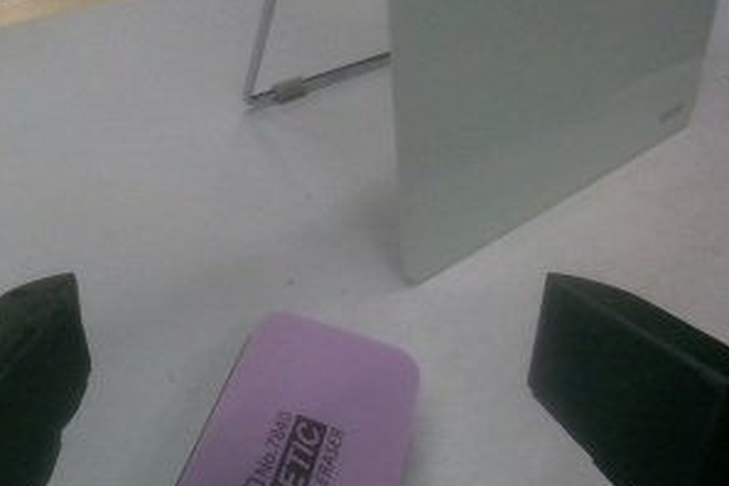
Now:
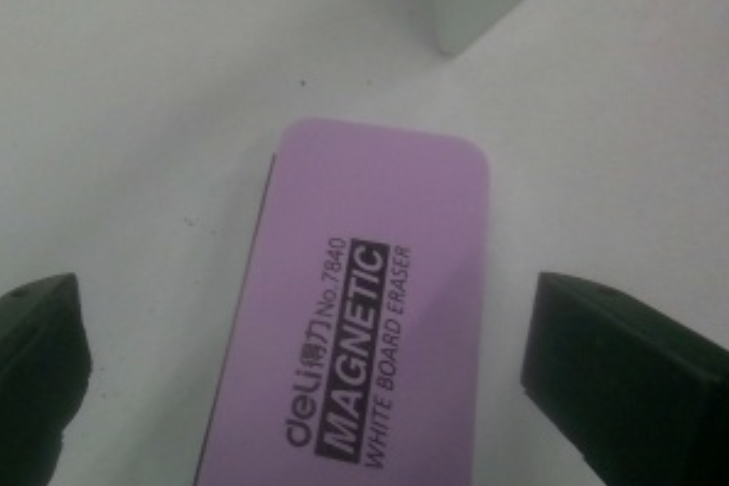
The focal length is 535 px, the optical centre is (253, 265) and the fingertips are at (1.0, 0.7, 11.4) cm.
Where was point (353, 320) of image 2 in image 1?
[285, 484]
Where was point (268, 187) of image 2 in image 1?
[238, 360]
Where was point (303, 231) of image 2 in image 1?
[259, 401]
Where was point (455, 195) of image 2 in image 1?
[389, 395]
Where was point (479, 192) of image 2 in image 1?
[409, 396]
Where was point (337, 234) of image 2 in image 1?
[286, 409]
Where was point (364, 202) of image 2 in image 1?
[314, 386]
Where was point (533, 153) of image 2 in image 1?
[471, 375]
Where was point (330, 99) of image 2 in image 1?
[307, 300]
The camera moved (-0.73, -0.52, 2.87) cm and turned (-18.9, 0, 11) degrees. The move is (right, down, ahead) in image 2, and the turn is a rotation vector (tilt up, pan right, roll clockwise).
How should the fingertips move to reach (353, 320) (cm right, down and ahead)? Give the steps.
Match in image 1: (285, 484)
Lens distortion: small
Without the rotation = (285, 484) rotated by (18.9, 0, -11) degrees = (305, 288)
Disparity in x = 305 − 353 = -48 px
Pixels from centre = 305 − 253 = 52 px
Depth = (focal length × move right − pixels from centre × move ahead) / disparity = (535 × (-0.73) − 52 × 2.87) / (-48) = (-390.55 − 149.24) / (-48) = -539.79 / (-48) = 11.2 cm
Right of the camera = (x − centre x) × depth / focal length = (353 − 253) × 11.2 / 535 = 2.1 cm
Down from the camera = (y − centre y) × depth / focal length = (320 − 265) × 11.2 / 535 = 1.2 cm
Offset = (right, down, depth) − fingertips = (2.1, 1.2, 11.2) − (1.0, 0.7, 11.4) = (1.1, 0.5, -0.2) cm
Between the fingers? yes
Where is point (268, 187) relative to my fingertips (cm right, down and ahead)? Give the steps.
Match in image 1: (238, 360)
Lens distortion: small
Without the rotation = (238, 360) rotated by (18.9, 0, -11) degrees = (239, 184)
Disparity in x = 239 − 268 = -29 px
Pixels from centre = 239 − 253 = -14 px
Depth = (focal length × move right − pixels from centre × move ahead) / disparity = (535 × (-0.73) − (-14) × 2.87) / (-29) = (-390.55 − (-40.18)) / (-29) = -350.37 / (-29) = 12.1 cm
Right of the camera = (x − centre x) × depth / focal length = (268 − 253) × 12.1 / 535 = 0.3 cm
Down from the camera = (y − centre y) × depth / focal length = (187 − 265) × 12.1 / 535 = -1.8 cm
Offset = (right, down, depth) − fingertips = (0.3, -1.8, 12.1) − (1.0, 0.7, 11.4) = (-0.7, -2.5, 0.7) cm
Between the fingers? no
